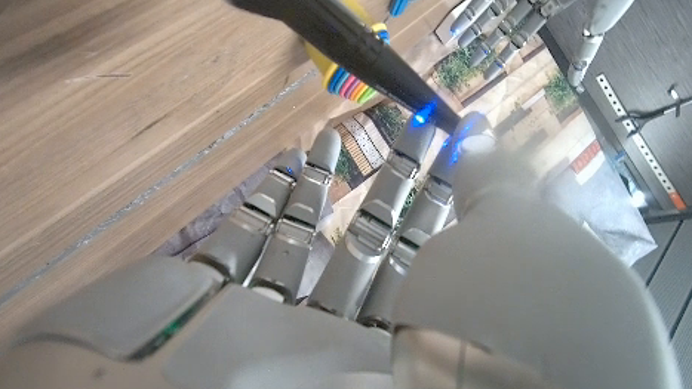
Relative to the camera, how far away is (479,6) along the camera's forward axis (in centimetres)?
42.7

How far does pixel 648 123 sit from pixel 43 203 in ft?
8.088

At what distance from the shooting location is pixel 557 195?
900 millimetres

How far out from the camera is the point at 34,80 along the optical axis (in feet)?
0.549

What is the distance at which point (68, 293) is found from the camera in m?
0.431

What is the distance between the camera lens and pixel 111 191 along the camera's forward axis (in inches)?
12.15

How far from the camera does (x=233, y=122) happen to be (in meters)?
0.390

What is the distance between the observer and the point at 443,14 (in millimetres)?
805

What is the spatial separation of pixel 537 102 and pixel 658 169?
1.569 meters

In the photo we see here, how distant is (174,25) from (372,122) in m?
0.585

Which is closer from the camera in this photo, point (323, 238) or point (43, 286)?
point (43, 286)

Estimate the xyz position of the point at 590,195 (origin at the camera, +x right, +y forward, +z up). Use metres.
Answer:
(0.710, 0.953, -0.007)

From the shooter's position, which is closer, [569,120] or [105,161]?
[105,161]

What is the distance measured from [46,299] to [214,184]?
0.246 m

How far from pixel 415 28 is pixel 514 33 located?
11.94 inches

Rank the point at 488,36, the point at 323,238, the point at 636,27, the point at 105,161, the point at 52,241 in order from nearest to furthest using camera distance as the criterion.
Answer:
the point at 105,161 → the point at 52,241 → the point at 488,36 → the point at 323,238 → the point at 636,27

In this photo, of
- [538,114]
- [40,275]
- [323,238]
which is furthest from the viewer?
[538,114]

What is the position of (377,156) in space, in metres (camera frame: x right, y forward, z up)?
(0.071, 0.750, 0.077)

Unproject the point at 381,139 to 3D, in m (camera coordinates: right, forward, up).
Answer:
(0.082, 0.763, 0.112)

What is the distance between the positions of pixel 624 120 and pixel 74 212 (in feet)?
8.024

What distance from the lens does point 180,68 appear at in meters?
0.242

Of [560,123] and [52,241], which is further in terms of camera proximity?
[560,123]

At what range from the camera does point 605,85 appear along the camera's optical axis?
1.870m
